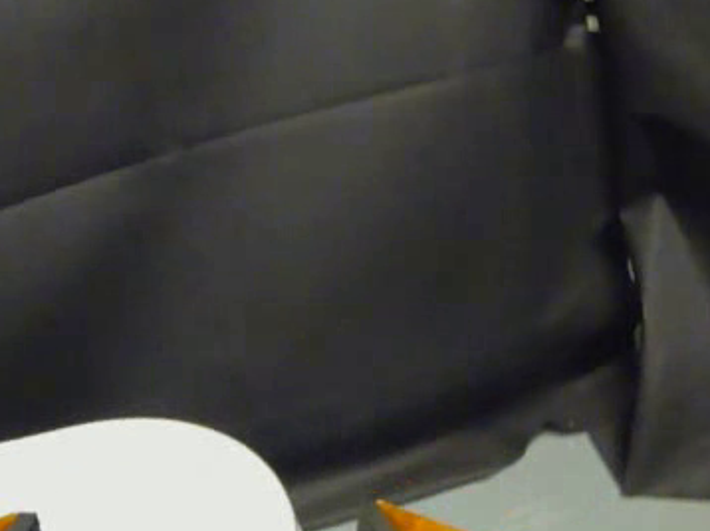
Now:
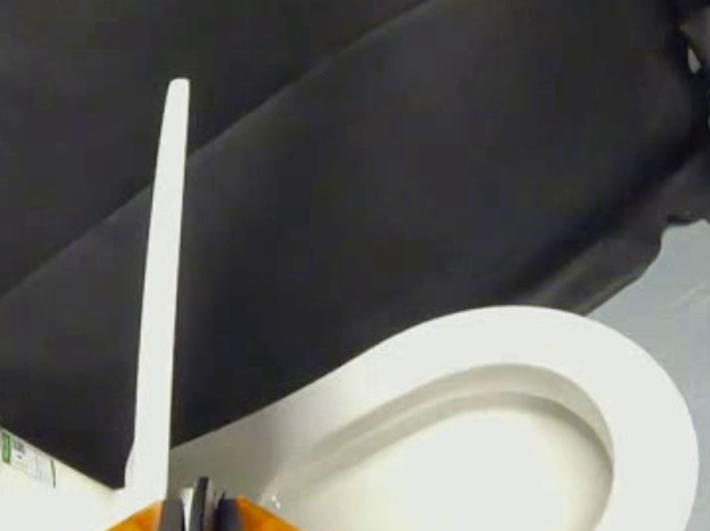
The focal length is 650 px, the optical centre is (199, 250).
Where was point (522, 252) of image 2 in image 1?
[354, 418]
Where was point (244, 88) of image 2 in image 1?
[81, 157]
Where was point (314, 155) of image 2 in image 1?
[121, 238]
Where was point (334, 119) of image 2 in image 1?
[154, 207]
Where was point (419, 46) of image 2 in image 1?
[276, 154]
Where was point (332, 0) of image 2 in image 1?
[193, 85]
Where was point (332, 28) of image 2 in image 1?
[183, 113]
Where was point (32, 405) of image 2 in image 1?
out of view
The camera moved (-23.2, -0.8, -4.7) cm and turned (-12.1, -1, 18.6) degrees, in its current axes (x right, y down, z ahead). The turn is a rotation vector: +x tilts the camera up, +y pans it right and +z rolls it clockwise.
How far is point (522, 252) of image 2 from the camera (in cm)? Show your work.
Match in image 1: (354, 418)
Lens distortion: too large to triangulate
Estimated depth ≈ 86.1 cm
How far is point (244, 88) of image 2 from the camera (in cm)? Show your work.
Match in image 1: (81, 157)
Lens distortion: too large to triangulate
Estimated depth ≈ 69.6 cm
